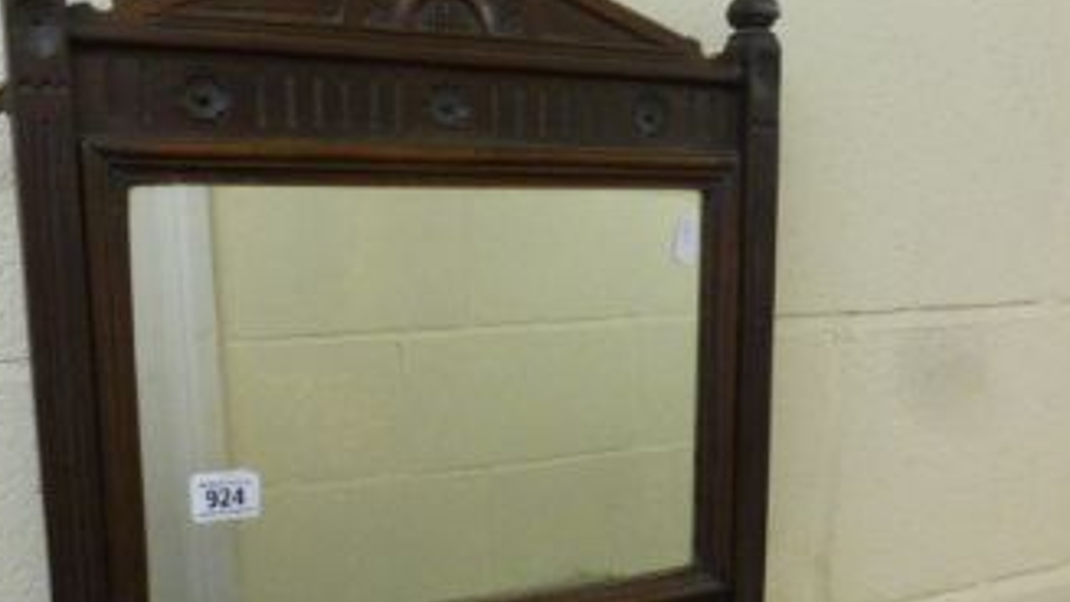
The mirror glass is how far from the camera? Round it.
92 cm
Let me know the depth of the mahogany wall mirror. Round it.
91 cm
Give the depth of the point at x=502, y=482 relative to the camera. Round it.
95 cm
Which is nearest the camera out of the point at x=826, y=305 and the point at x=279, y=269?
the point at x=279, y=269
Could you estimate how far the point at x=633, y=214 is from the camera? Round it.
95 cm
